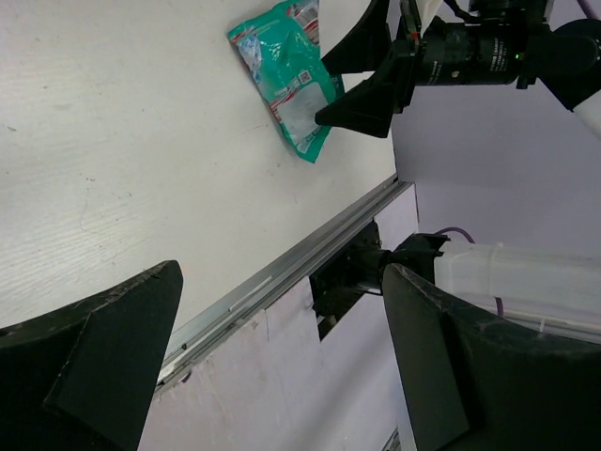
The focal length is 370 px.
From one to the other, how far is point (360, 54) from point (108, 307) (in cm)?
41.5

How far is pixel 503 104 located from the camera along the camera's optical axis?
0.627 meters

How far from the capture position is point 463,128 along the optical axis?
26.72 inches

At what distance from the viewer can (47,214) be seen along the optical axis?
25.7cm

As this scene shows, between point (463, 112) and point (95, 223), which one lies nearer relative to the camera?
point (95, 223)

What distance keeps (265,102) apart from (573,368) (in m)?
0.415

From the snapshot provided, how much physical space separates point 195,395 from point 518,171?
64.1cm

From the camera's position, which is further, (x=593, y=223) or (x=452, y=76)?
(x=593, y=223)

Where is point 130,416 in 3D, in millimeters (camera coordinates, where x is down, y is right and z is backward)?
(55, -48, -107)

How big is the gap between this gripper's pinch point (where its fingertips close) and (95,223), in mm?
201

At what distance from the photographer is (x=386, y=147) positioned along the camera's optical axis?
680mm

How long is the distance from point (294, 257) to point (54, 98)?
1.024 ft

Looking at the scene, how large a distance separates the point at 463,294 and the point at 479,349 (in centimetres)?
43.8

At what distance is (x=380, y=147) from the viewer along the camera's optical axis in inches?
26.04

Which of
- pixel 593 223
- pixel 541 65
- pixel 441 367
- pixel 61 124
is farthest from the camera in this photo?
pixel 593 223

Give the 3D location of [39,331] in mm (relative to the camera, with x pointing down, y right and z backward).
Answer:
(22, -54, -78)

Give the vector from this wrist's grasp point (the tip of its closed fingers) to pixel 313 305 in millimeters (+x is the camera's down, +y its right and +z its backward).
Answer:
(91, 33, -370)

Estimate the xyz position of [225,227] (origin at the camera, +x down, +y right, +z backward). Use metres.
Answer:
(-0.001, -0.071, -0.388)

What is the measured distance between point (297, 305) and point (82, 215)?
29.4 centimetres

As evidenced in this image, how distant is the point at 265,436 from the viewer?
462mm

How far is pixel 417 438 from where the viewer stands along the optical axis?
0.109 m

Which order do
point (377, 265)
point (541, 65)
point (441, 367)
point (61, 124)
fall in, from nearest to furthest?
point (441, 367) → point (61, 124) → point (541, 65) → point (377, 265)

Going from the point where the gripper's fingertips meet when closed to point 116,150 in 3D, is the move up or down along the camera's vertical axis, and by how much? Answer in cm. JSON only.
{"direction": "up", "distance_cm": 7.9}

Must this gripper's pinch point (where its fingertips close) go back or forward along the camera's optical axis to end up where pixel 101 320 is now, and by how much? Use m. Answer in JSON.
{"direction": "back", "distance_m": 0.059}

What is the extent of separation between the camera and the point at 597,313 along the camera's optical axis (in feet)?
1.244

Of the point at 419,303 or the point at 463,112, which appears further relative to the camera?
the point at 463,112

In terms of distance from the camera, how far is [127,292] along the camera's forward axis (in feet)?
0.351
